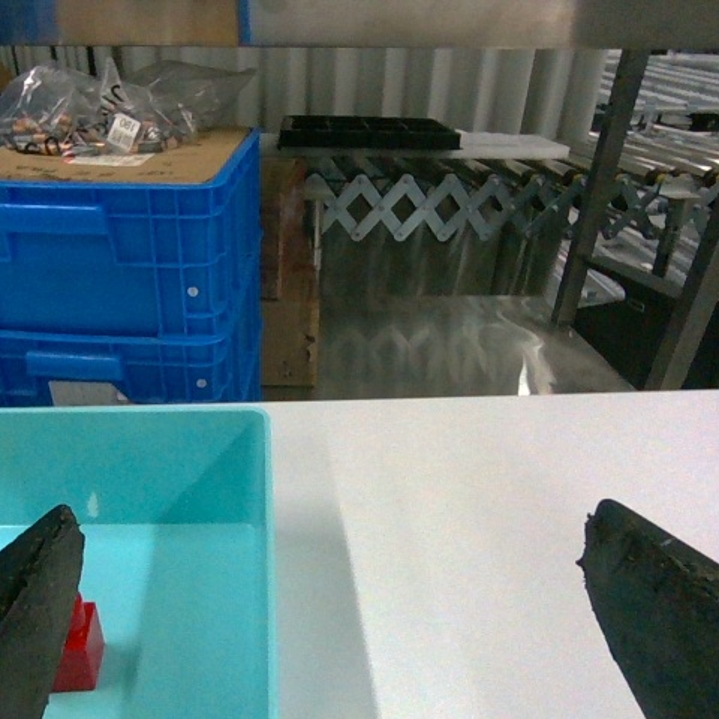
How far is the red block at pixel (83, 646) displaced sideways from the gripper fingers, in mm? left by 112
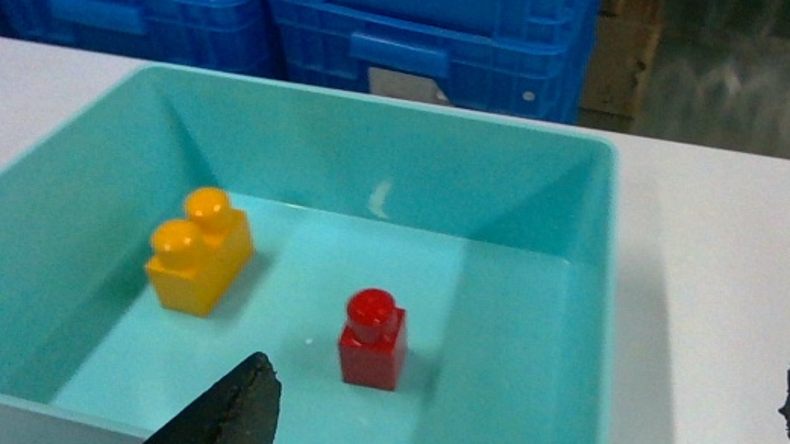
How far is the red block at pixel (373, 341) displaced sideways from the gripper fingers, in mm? left by 63
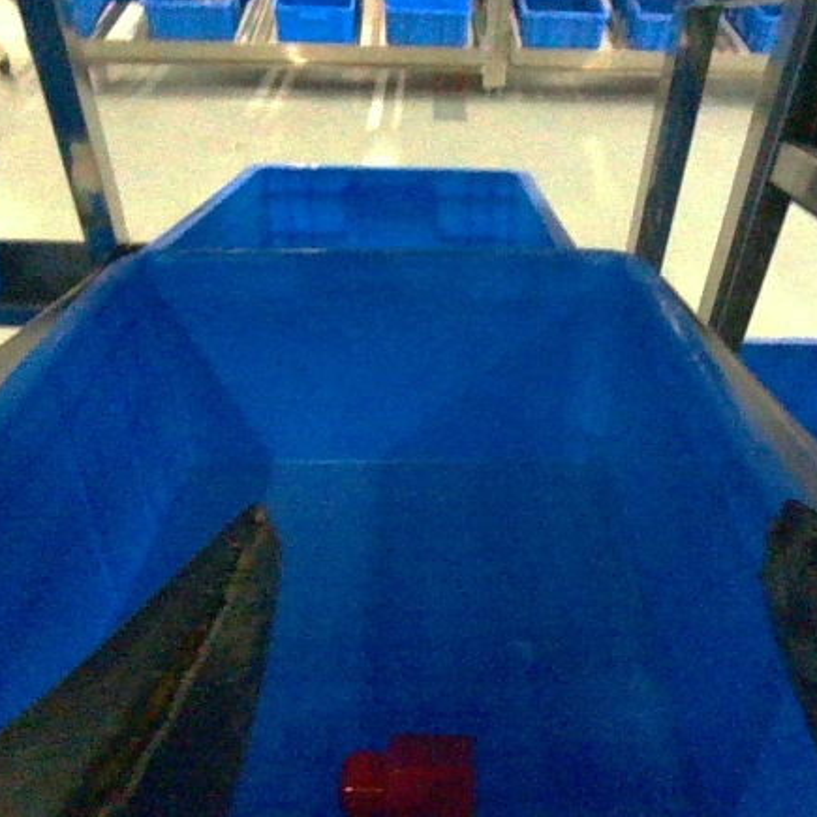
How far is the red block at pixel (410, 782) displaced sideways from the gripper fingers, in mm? left by 23
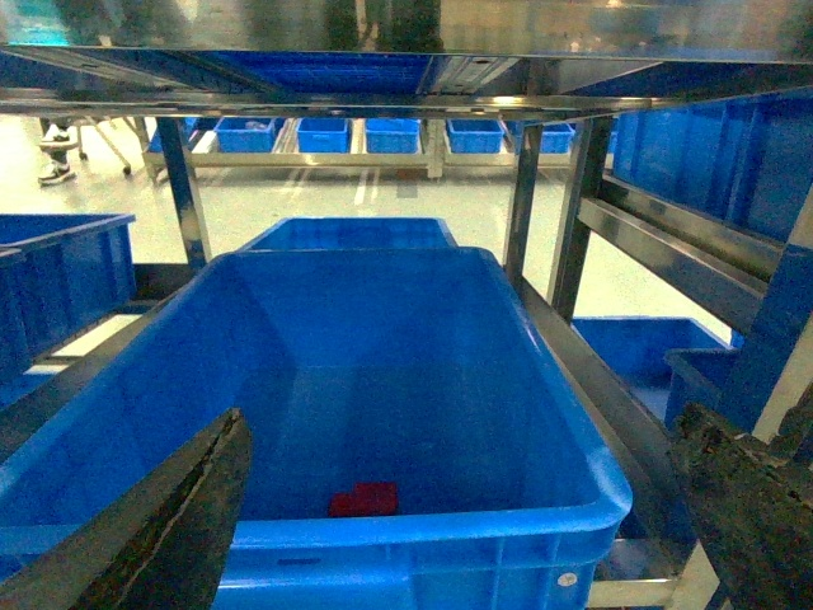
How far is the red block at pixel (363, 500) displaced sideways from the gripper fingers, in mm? left by 54
